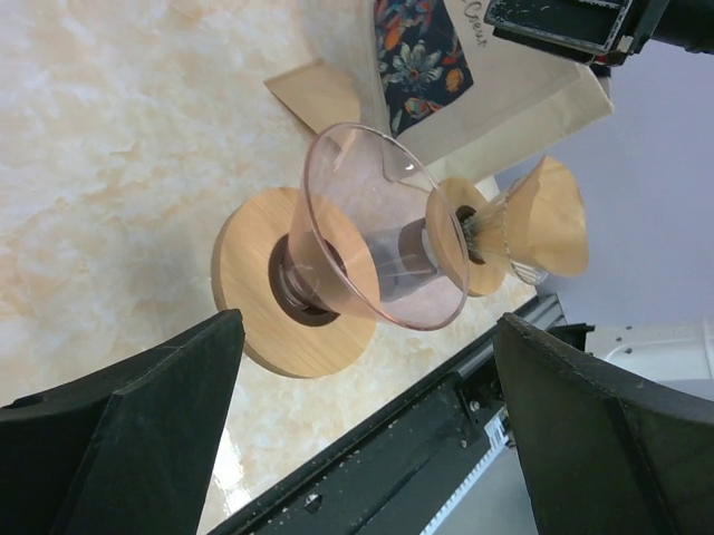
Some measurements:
Prompt: Figure out the distance from the fingertips to the round wooden collar near 291,348. Answer in cm. No need to be exact.
Response: 11

